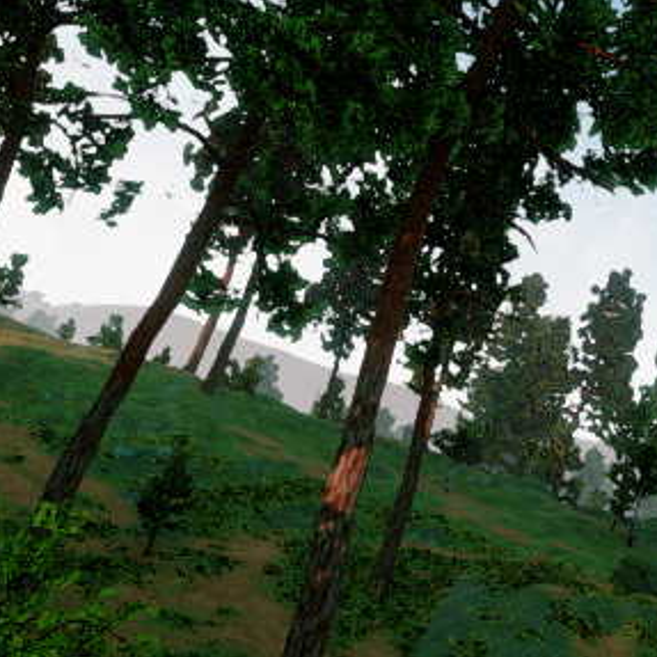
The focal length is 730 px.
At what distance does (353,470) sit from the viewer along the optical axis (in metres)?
14.3

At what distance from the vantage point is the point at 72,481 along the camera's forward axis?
52.4 feet

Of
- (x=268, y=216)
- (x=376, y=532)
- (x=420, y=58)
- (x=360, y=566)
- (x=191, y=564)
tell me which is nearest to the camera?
(x=420, y=58)

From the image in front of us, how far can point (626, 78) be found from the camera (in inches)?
627

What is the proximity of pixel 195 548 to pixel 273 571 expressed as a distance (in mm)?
2999

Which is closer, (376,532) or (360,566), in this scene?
(360,566)

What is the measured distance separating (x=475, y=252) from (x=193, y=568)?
42.8 meters

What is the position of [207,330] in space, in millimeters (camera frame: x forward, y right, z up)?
(62962, -9195, -202)

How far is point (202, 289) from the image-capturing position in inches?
725

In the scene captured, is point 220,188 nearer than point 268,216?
Yes

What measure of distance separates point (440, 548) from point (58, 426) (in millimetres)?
19199

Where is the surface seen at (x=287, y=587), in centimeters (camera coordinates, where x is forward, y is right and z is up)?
(2629, -118, -903)

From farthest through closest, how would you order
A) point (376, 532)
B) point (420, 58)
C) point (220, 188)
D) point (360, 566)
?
point (376, 532)
point (360, 566)
point (220, 188)
point (420, 58)

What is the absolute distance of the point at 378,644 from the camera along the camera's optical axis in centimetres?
2234

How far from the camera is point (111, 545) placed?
26173 millimetres

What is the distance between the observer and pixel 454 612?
935 inches

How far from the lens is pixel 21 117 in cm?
2331

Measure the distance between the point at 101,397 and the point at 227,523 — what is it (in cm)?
1741

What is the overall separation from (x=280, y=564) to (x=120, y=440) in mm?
11464

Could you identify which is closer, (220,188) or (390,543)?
(220,188)

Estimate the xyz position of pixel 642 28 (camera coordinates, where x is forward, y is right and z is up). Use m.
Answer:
(12.95, 5.95, 5.67)

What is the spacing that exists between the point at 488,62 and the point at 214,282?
329 inches

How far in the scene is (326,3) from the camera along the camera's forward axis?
1384 centimetres
